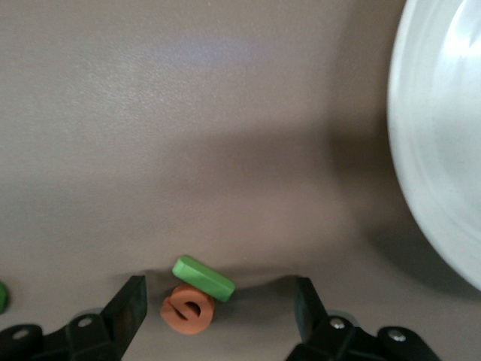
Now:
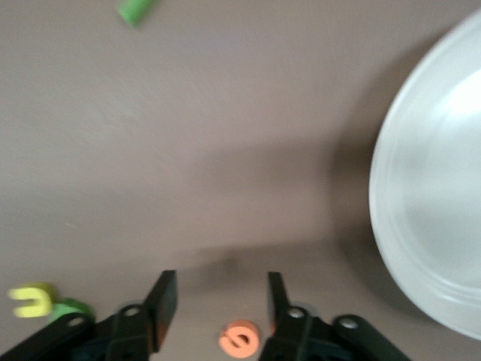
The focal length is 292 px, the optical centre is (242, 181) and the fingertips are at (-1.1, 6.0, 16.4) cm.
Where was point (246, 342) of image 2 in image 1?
[196, 313]
